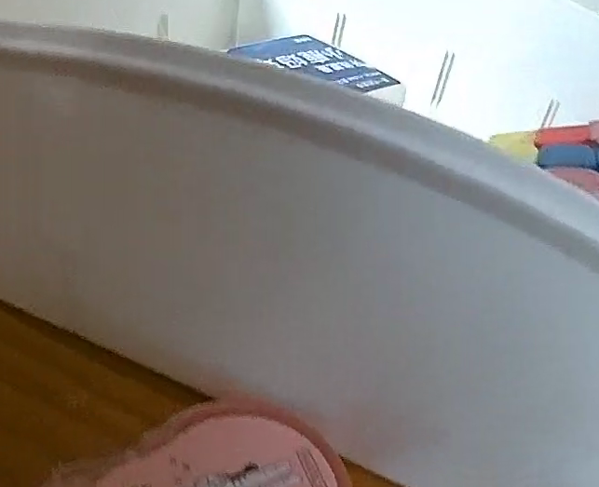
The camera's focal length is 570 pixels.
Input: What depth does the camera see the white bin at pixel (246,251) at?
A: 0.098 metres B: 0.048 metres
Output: A
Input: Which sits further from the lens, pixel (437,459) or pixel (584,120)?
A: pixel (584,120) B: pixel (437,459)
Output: A
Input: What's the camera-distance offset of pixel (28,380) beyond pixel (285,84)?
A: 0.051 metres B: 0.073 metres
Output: A
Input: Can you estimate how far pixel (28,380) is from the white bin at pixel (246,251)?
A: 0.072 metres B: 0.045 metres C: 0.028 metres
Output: A
